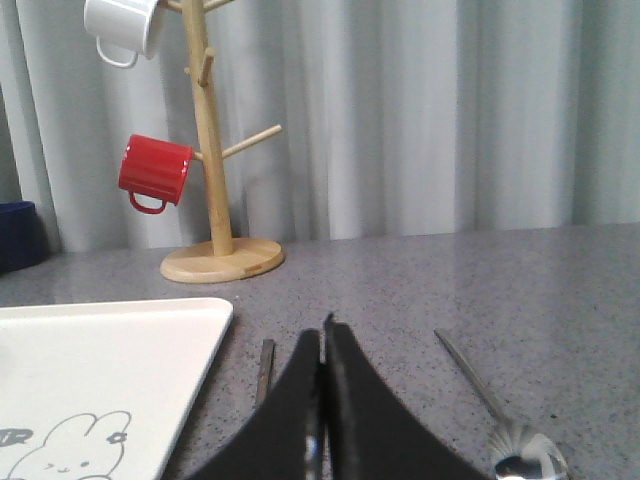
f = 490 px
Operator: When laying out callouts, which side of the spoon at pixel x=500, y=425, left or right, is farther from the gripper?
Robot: right
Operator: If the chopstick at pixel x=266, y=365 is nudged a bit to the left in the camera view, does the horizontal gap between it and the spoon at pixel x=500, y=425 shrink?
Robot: no
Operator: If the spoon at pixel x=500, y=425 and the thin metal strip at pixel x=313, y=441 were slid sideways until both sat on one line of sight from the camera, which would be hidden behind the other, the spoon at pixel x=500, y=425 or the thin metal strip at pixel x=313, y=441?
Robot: the spoon
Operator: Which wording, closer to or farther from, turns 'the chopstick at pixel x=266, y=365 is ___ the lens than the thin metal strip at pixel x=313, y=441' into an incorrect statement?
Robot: closer to
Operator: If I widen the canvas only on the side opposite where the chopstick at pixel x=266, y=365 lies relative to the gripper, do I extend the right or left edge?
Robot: right
